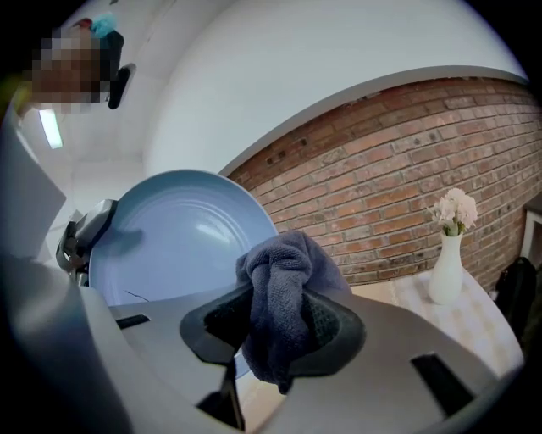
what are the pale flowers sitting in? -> a white vase
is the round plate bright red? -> no, it's blue
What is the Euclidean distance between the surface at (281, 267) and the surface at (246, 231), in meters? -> 0.081
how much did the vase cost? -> i can't tell the vase's price from a photo.
